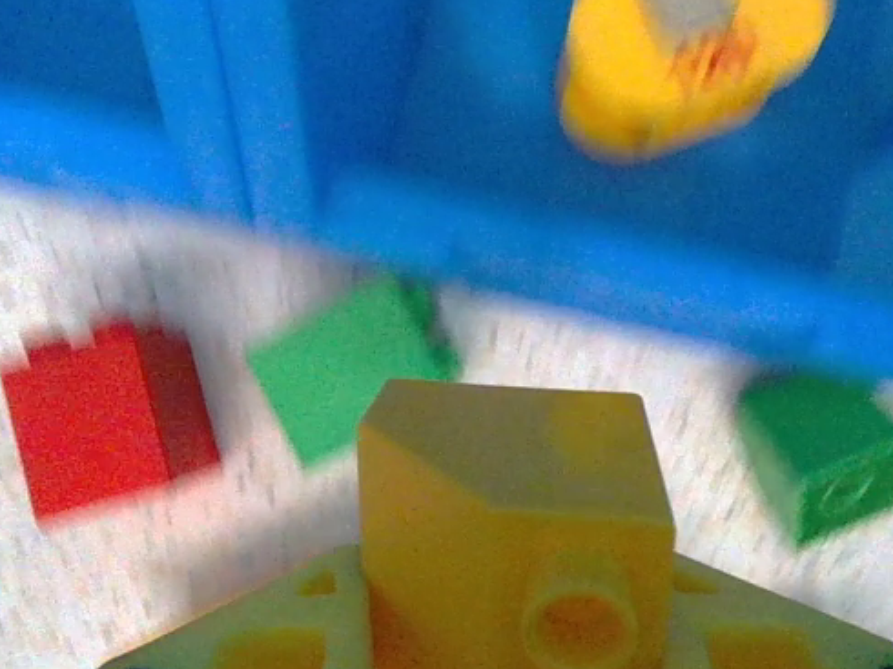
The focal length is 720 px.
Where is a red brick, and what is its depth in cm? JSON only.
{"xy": [104, 414], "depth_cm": 16.0}
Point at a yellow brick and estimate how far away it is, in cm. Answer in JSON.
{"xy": [518, 485], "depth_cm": 6.7}
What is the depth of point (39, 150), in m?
0.142
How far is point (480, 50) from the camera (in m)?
0.196
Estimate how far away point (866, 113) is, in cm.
19.7
